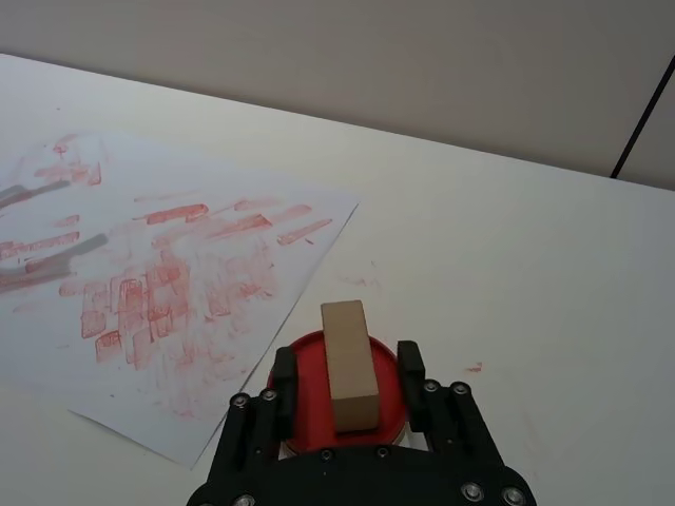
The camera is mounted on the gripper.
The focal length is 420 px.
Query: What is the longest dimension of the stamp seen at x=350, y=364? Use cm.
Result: Approximately 4.9 cm.
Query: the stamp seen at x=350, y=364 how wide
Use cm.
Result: 1.7 cm wide.
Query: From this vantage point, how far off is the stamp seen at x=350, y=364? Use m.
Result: Close to 0.154 m.
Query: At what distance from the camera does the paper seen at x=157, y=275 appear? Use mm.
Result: About 247 mm from the camera.
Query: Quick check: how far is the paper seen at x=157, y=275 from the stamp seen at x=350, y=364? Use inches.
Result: Approximately 5.9 in.
